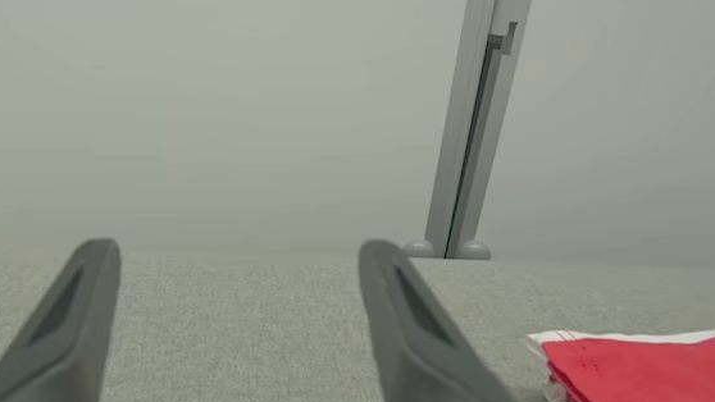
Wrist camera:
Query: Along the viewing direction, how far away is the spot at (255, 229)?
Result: ~77.2 cm.
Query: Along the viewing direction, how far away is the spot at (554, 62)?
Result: ~73.9 cm.
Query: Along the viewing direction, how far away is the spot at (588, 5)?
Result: ~71.9 cm.
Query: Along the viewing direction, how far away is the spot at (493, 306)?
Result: ~42.3 cm.
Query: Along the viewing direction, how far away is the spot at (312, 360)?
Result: ~34.0 cm.
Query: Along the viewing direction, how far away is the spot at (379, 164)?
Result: ~75.8 cm.
